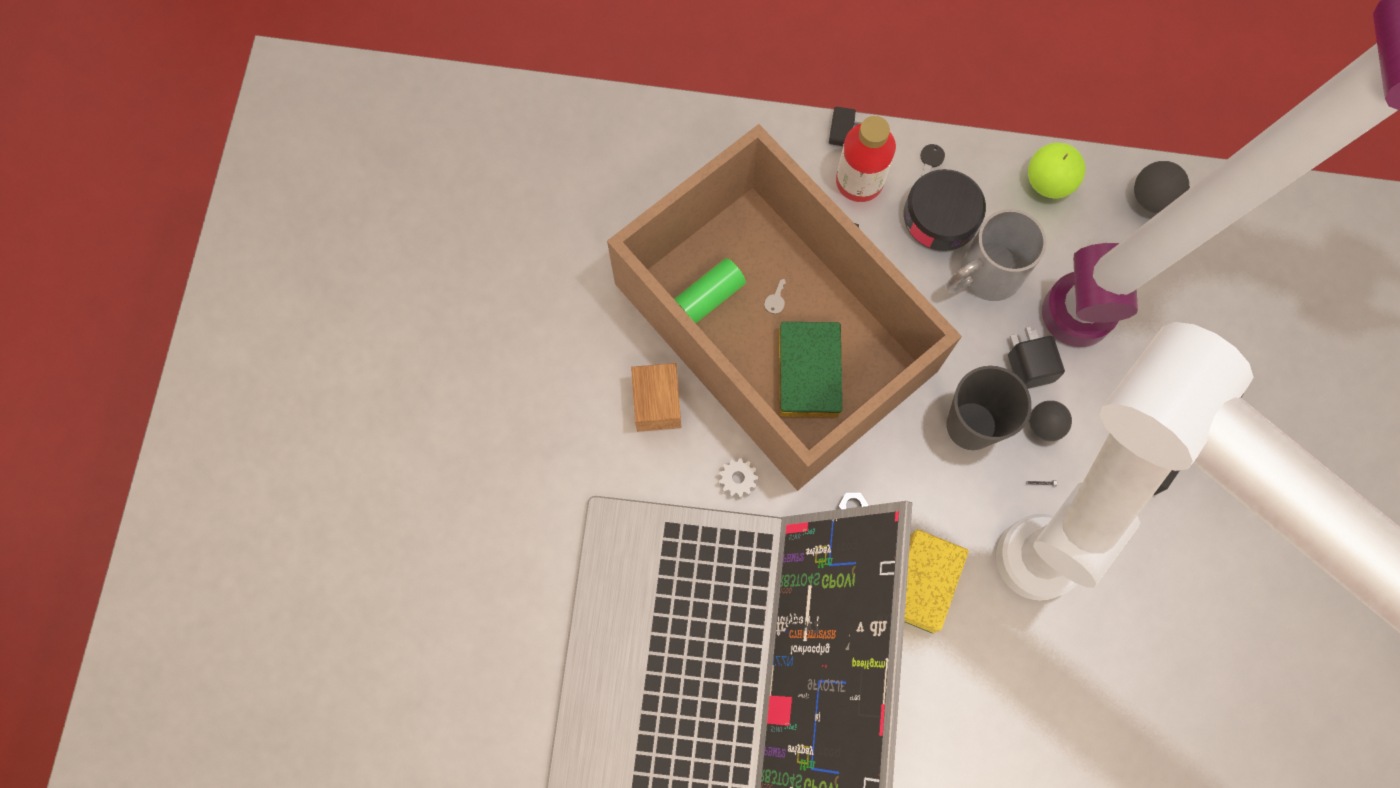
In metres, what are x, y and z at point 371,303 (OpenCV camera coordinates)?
(-0.356, -0.098, 1.280)

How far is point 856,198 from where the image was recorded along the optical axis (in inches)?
51.41

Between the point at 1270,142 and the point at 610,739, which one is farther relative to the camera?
the point at 610,739

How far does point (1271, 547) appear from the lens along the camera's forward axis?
3.970ft

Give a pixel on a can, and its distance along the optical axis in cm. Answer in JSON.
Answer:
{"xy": [944, 209], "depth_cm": 127.3}

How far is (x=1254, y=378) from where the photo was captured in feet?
4.131

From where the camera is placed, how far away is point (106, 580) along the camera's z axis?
1198mm

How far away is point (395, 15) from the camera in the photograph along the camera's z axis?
2.289 metres

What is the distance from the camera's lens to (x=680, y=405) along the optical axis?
1.250m

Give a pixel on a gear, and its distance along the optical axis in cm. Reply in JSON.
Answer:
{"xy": [734, 486], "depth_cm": 121.0}

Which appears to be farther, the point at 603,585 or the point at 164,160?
the point at 164,160

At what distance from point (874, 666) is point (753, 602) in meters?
0.179

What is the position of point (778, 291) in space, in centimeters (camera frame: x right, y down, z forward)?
(8.5, -11.1, 127.9)

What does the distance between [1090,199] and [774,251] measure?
359mm

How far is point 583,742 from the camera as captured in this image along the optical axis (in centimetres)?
114.5

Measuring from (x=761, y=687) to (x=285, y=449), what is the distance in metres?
0.551

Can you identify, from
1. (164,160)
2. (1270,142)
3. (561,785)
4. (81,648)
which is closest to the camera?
(1270,142)

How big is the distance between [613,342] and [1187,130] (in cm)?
146.2

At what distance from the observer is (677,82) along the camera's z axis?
2.251 m
